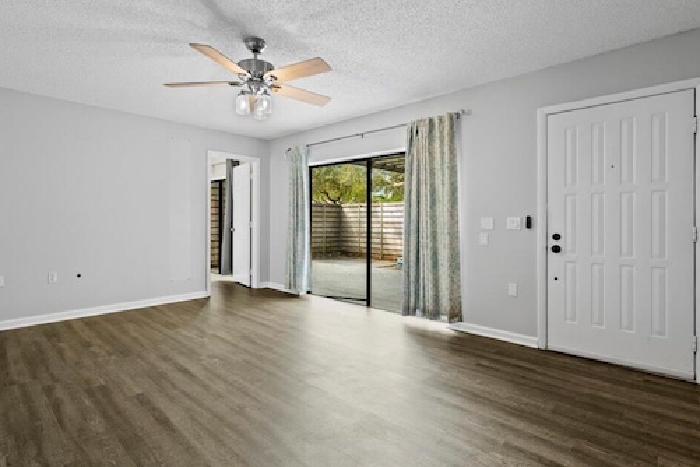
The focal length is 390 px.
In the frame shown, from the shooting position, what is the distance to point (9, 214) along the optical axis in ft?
13.8

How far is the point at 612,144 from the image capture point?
336cm

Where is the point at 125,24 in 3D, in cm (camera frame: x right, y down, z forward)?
(-167, -155, 278)

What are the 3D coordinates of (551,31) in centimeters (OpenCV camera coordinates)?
(155, -156, 299)

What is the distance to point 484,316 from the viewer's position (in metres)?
4.23

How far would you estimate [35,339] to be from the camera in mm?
3906

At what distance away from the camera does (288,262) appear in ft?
20.8

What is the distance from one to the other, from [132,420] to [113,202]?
3.54 meters

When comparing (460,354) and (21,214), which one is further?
(21,214)

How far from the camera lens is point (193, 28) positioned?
9.28 feet

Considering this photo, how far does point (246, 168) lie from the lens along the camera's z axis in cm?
696

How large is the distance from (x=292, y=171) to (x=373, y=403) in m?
4.31

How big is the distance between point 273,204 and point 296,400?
4.55 m

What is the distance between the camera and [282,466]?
1.98 meters

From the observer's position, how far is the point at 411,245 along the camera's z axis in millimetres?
4775

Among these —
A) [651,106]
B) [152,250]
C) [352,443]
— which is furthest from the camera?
[152,250]

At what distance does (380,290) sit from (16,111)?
5.30m

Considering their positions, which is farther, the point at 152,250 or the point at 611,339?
the point at 152,250

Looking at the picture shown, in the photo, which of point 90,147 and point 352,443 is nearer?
point 352,443

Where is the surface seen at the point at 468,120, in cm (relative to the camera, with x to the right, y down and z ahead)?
(130, -124, 428)

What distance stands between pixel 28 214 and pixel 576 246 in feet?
19.0

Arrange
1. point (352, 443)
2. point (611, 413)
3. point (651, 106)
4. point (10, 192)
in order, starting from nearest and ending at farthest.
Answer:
1. point (352, 443)
2. point (611, 413)
3. point (651, 106)
4. point (10, 192)

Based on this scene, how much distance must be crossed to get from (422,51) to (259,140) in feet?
13.5
